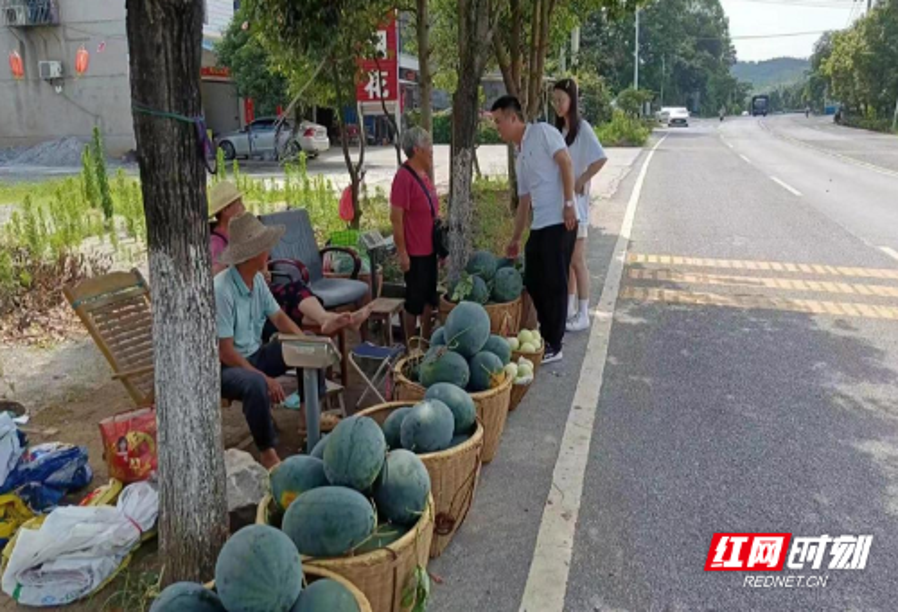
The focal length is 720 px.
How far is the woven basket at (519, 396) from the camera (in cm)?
464.5
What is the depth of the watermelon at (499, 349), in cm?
426.6
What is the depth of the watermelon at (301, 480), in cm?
273.4
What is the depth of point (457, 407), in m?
3.439
